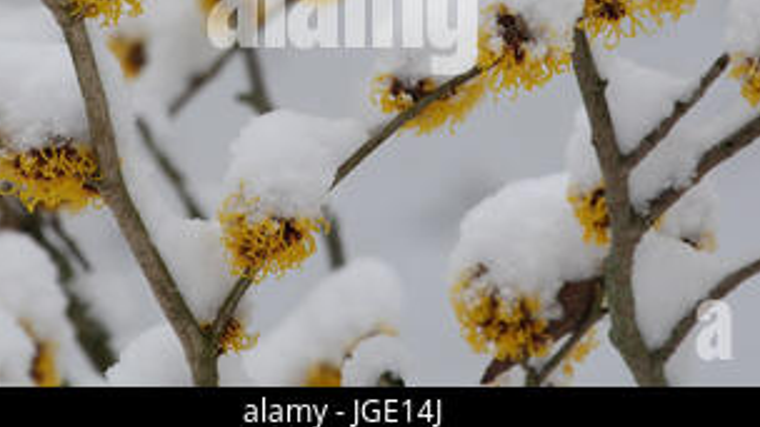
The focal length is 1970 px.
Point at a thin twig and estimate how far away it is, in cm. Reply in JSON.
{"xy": [401, 123], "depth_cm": 50.3}
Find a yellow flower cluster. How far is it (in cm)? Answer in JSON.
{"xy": [6, 166], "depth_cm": 48.6}
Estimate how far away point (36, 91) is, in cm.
48.6
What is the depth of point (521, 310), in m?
0.544
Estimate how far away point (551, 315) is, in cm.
54.8
